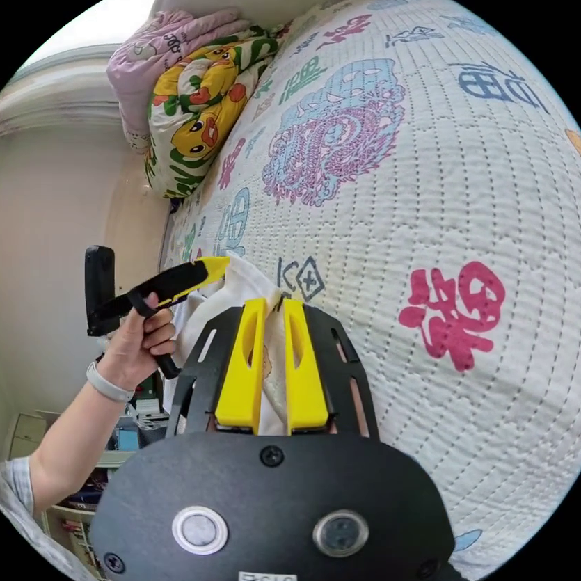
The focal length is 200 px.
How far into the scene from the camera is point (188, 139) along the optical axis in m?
0.385

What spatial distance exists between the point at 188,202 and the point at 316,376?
97.1 centimetres

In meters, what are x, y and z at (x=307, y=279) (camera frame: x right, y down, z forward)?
(0.013, -0.008, 0.147)

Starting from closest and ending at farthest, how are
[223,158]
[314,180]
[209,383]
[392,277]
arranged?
[209,383], [392,277], [314,180], [223,158]

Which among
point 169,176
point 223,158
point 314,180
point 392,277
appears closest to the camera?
point 392,277

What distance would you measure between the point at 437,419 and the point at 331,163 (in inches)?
6.97

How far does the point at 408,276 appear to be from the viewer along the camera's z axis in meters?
0.089

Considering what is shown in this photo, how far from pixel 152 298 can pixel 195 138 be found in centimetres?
47.9

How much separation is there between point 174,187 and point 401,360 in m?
0.964

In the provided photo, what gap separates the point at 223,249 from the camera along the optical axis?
0.300 metres

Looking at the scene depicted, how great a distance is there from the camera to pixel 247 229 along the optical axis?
236 millimetres

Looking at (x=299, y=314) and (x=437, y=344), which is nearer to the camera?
(x=437, y=344)

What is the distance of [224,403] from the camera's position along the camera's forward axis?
59 mm

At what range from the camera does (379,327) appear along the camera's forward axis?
99mm

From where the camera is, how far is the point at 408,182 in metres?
0.089

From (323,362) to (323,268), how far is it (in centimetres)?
7.5

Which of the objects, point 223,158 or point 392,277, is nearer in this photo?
point 392,277

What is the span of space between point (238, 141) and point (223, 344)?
43.4cm

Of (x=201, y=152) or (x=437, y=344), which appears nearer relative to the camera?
(x=437, y=344)

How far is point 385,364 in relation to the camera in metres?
0.094

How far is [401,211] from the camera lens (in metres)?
0.093

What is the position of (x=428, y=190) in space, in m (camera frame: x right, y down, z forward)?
(0.071, -0.052, 0.080)

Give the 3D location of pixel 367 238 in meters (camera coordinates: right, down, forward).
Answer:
(0.045, -0.031, 0.109)
